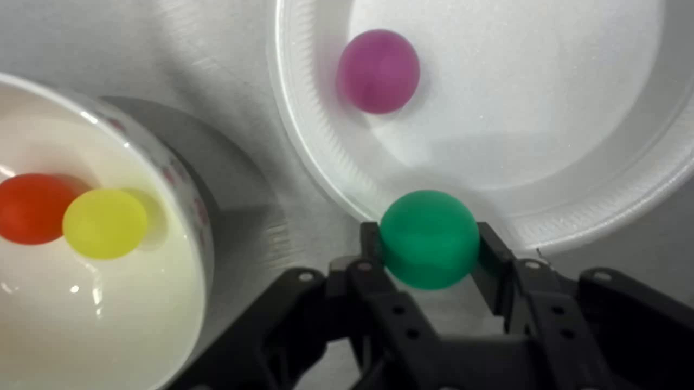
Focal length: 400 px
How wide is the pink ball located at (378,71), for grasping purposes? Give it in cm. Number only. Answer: 4.1
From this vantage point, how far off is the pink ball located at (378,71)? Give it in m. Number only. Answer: 0.188
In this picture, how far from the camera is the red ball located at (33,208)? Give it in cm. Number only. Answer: 20.9
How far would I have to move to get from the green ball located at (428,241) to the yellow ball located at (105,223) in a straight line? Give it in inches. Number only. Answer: 6.7
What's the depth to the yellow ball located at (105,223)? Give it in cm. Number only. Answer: 21.1
